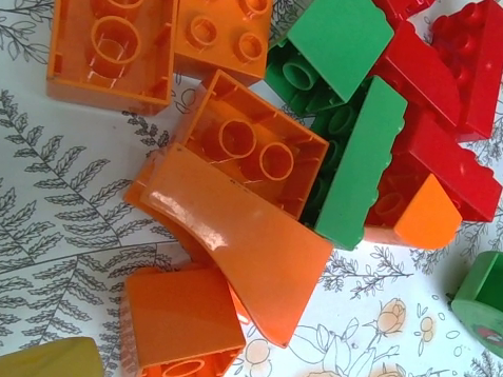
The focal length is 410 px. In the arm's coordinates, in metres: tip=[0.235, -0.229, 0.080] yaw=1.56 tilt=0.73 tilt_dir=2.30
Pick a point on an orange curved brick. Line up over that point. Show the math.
Orange curved brick: pixel (272, 259)
Spot straight below the gripper: (231, 315)
Error right in the picture ≈ 0.012 m
Error up in the picture ≈ 0.017 m
Picture right, in the arm's axes = (cos(yaw), sin(yaw)) = (cos(1.56), sin(1.56)) = (0.011, 1.000)
Picture up, in the arm's axes = (-sin(yaw), cos(yaw)) = (-1.000, 0.011)
Move = error right * picture right + error up * picture up = 0.012 * (0.011, 1.000) + 0.017 * (-1.000, 0.011) = (-0.017, 0.012) m
Target = tip + move = (0.235, -0.229) + (-0.017, 0.012) = (0.218, -0.217) m
Distance to move = sqrt((-0.017)^2 + 0.012^2) = 0.021 m
Lined up before moving (within 0.02 m)? 0.021 >= 0.02, so no
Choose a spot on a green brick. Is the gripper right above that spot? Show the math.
Green brick: pixel (335, 36)
Spot straight below the gripper: (231, 315)
Error right in the picture ≈ 0.037 m
Error up in the picture ≈ 0.092 m
Picture right, in the arm's axes = (cos(yaw), sin(yaw)) = (cos(1.56), sin(1.56)) = (0.011, 1.000)
Picture up, in the arm's axes = (-sin(yaw), cos(yaw)) = (-1.000, 0.011)
Move = error right * picture right + error up * picture up = 0.037 * (0.011, 1.000) + 0.092 * (-1.000, 0.011) = (-0.092, 0.038) m
Target = tip + move = (0.235, -0.229) + (-0.092, 0.038) = (0.143, -0.191) m
Distance to move = sqrt((-0.092)^2 + 0.038^2) = 0.100 m
Lined up (within 0.02 m)? 0.100 >= 0.02, so no
